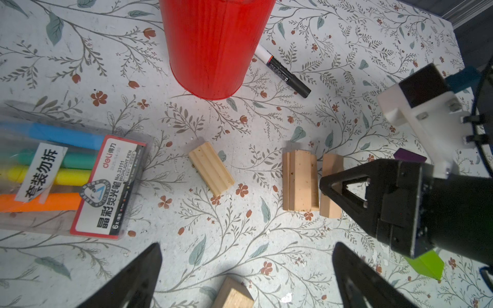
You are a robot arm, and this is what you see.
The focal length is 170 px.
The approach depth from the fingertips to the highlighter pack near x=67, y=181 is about 7.8 cm.
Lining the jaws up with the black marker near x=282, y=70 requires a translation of 6.0 cm to the right and 7.5 cm up.
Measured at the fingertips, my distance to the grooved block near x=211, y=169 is 12.7 cm.
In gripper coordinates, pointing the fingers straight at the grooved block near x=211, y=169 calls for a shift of 4.1 cm to the left and 2.2 cm down.
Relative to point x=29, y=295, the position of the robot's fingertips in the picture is higher.
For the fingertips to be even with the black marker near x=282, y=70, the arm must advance 23.4 cm.
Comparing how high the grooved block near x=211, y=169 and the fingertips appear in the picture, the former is higher.
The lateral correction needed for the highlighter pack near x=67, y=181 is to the left.
